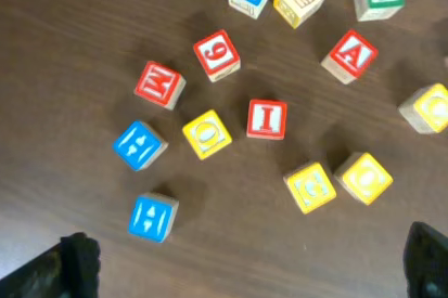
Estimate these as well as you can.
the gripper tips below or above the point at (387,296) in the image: above
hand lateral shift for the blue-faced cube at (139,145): left by 8.2 cm
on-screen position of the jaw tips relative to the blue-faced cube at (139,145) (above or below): below
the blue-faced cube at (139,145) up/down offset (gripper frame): down by 6.8 cm
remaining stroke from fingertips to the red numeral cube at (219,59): 21.4 cm
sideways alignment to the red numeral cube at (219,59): left by 1.7 cm
